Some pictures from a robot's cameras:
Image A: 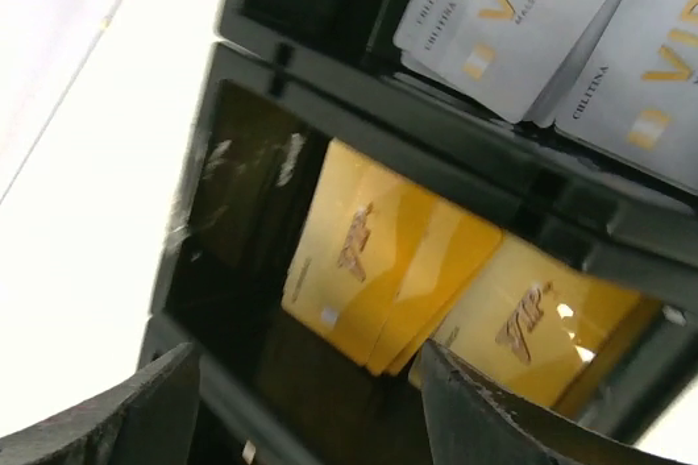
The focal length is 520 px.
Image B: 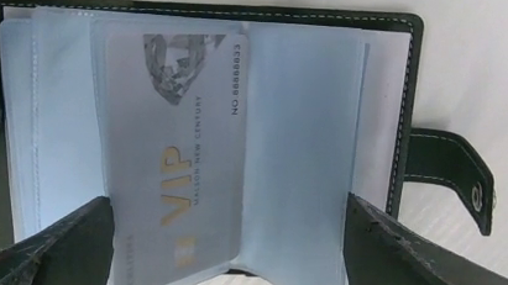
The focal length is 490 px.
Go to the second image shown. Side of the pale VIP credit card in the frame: left.
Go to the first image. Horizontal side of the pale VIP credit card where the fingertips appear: left
